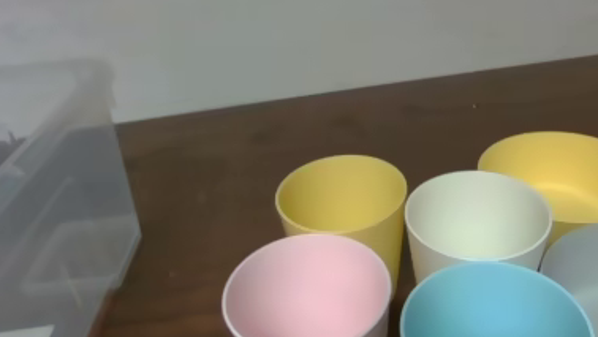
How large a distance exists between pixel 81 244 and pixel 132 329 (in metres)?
0.064

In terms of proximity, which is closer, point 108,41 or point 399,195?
point 399,195

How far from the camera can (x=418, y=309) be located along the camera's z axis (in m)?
0.218

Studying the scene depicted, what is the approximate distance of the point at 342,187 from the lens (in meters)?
0.330

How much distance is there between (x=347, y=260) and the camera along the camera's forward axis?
25.6 cm

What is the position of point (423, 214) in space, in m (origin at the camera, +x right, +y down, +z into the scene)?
(0.072, 0.026, 0.288)

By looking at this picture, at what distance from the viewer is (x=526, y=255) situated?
0.230m

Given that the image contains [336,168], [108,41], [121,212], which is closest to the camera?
[336,168]

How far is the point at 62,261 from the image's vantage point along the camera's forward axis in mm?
314

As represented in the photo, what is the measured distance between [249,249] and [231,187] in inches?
3.62

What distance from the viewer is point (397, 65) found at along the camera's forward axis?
61.6 cm

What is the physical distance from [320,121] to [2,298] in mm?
364

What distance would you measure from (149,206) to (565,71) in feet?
1.627

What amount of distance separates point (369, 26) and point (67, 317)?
16.94 inches

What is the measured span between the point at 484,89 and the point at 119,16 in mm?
404

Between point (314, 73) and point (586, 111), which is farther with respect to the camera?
point (314, 73)

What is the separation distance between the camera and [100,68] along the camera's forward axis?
0.372 metres

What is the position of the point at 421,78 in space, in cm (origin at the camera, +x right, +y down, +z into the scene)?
(15.2, -11.1, 62.7)

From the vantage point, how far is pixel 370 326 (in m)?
0.206

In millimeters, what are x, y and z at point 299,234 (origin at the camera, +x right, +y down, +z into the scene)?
(1, 35, 273)

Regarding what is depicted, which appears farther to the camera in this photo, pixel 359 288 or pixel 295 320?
pixel 295 320

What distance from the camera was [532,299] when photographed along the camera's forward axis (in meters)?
0.217

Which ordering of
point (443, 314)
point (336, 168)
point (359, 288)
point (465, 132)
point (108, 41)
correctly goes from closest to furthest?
point (443, 314) < point (359, 288) < point (336, 168) < point (465, 132) < point (108, 41)
